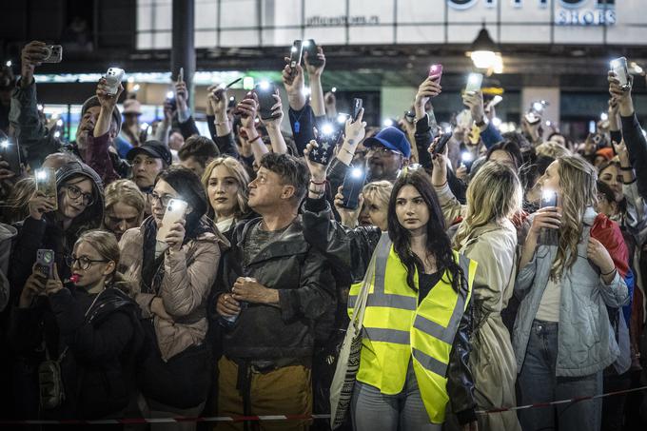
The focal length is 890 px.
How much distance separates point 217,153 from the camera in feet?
26.3

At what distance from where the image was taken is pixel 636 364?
713 cm

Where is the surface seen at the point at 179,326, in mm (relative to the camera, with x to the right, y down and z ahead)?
(-897, 693, 5539)

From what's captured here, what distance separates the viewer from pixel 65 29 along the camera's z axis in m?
31.6

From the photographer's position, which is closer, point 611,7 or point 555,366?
point 555,366

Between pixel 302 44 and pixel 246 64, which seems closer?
pixel 302 44

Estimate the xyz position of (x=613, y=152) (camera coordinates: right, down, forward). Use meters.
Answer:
(3.35, -0.73, 10.30)

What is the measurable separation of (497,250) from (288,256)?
1.30 meters

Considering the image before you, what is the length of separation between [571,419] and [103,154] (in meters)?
4.15

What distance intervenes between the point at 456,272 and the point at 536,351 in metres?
0.96

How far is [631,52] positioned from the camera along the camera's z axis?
24859 millimetres

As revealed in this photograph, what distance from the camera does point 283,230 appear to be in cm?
571

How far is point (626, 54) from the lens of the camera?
2491cm

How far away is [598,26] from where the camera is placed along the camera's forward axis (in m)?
26.8

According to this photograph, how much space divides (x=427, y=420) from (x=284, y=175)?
1.78 meters

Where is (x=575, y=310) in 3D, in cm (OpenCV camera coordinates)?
(161, 61, 568)

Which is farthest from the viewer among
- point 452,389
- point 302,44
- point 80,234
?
point 302,44

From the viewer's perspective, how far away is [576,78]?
89.4 feet

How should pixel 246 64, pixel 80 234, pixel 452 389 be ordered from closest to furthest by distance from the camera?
pixel 452 389, pixel 80 234, pixel 246 64

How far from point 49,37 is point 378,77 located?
40.9ft

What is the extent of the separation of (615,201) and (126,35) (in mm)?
25705

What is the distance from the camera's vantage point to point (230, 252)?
18.9ft

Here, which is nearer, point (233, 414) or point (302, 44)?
point (233, 414)
